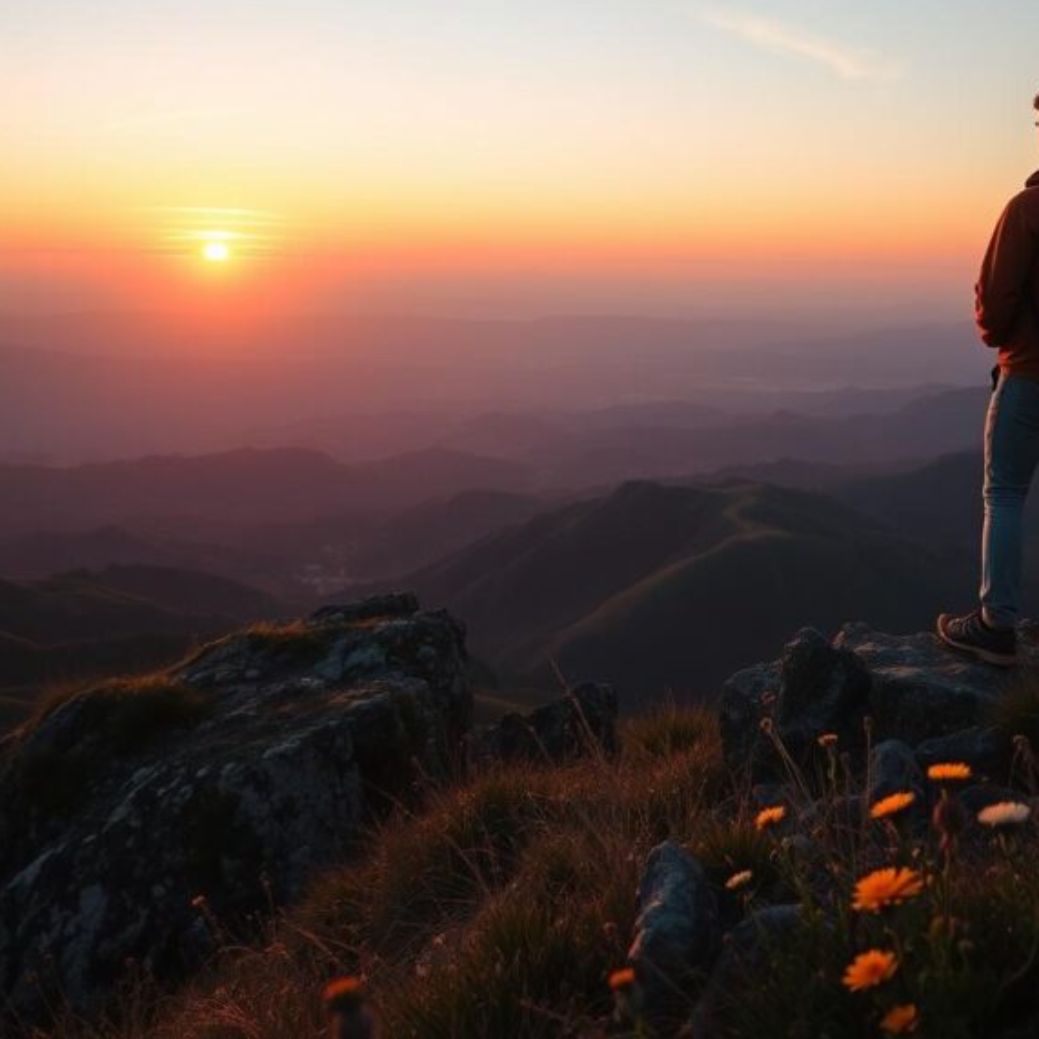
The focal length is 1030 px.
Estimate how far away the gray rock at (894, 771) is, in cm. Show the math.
Opposite edges: (888, 739), (888, 795)
Real size ≈ 26.1 cm
Size in pixels = 795 - 739 = 56 px
Distance = focal length * real size / size in pixels = 1030 * 26.1 / 56 = 480.1 cm
